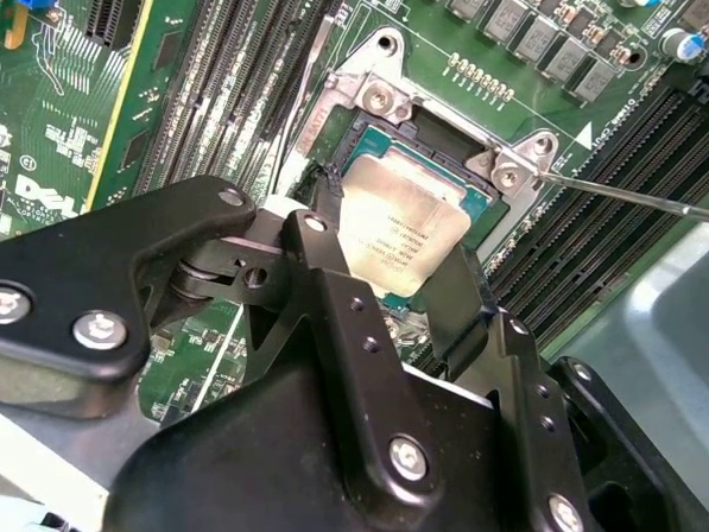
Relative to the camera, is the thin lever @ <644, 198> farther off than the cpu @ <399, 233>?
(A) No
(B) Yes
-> (A) No
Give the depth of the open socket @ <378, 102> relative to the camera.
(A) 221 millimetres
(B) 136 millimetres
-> (B) 136 millimetres
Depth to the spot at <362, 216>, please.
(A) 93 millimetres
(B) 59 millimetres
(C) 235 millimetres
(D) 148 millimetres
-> (D) 148 millimetres
